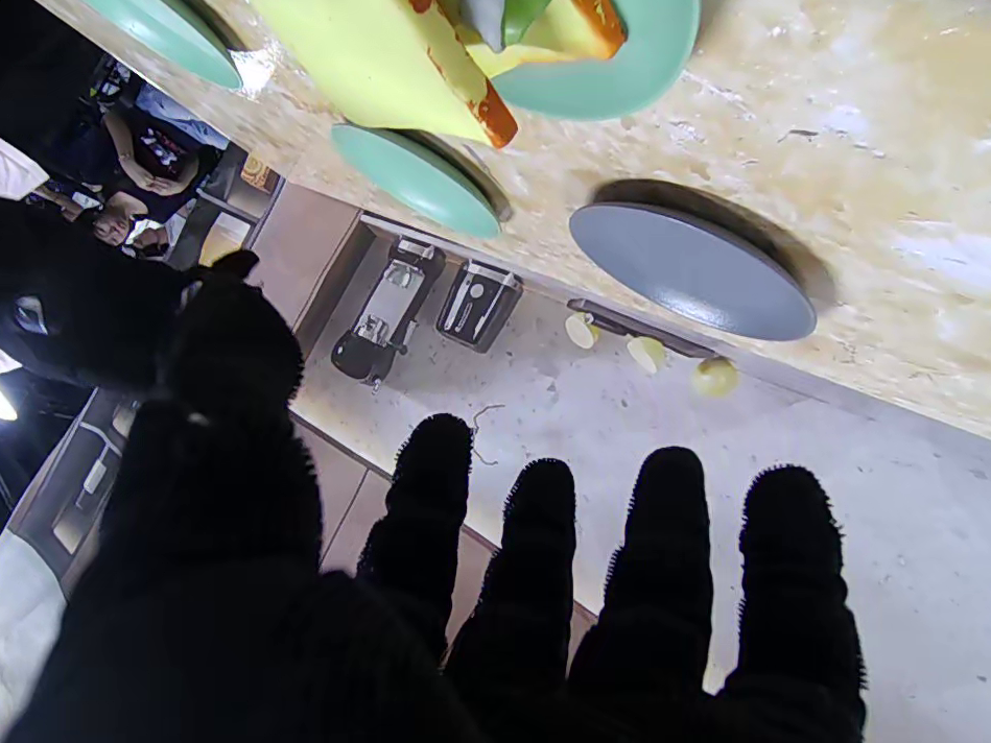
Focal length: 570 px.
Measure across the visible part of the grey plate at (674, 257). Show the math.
True span: about 17.0 cm
Edges: (574, 213), (814, 323)
Span in the image = sqrt((814 - 574)^2 + (323 - 213)^2) = 264 px
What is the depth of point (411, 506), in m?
0.129
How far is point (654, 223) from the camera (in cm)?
36.8
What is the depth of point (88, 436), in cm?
100.8
